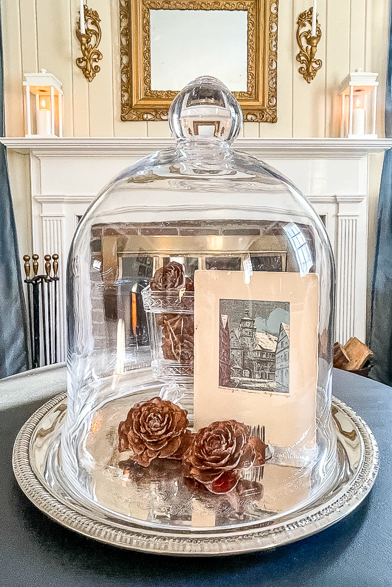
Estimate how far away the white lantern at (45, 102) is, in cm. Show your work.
Edges: (42, 68), (43, 136)
Actual size ~ 29.3 cm
Size in pixels = sqrt((43 - 42)**2 + (136 - 68)**2) = 68 px
Focal length ~ 470 px
Distance = focal length * actual size / size in pixels = 470 * 29.3 / 68 = 202.5 cm
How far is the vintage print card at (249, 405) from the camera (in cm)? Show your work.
Edges: (273, 272), (273, 444)
Actual size ~ 16.5 cm
Size in pixels = 444 - 272 = 172 px
Distance = focal length * actual size / size in pixels = 470 * 16.5 / 172 = 45.1 cm
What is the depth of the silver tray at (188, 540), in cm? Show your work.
Edges: (11, 464), (377, 471)
Actual size ~ 25.7 cm
Size in pixels = sqrt((377 - 11)**2 + (471 - 464)**2) = 366 px
Distance = focal length * actual size / size in pixels = 470 * 25.7 / 366 = 33.0 cm
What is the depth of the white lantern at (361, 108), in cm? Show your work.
Edges: (359, 68), (357, 138)
Actual size ~ 30.6 cm
Size in pixels = sqrt((359 - 357)**2 + (138 - 68)**2) = 70 px
Distance = focal length * actual size / size in pixels = 470 * 30.6 / 70 = 205.5 cm
